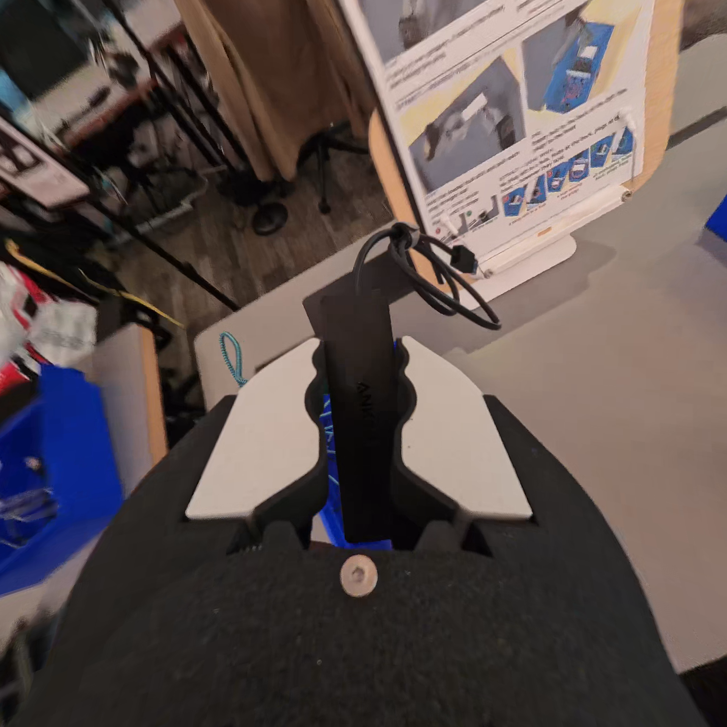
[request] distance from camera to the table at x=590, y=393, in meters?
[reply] Seen from the camera, the table at x=590, y=393 lies at a depth of 0.432 m.
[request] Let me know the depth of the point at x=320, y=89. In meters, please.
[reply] The distance between the lens and the point at x=320, y=89 is 1.293 m.
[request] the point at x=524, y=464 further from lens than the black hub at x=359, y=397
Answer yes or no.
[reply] no
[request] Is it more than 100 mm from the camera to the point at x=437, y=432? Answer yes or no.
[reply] no
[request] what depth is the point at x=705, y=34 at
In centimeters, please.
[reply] The distance between the lens and the point at x=705, y=34 is 143.1 cm.
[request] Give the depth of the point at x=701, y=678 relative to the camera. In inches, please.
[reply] The point at x=701, y=678 is at a depth of 13.0 in.
